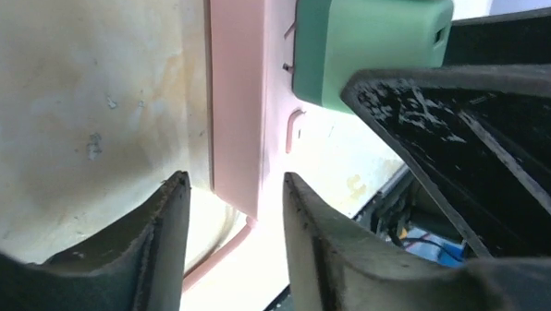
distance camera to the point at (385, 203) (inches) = 16
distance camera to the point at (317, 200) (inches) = 5
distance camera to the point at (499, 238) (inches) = 5
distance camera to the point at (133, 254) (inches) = 3
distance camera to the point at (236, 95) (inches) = 6
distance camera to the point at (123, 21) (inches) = 5
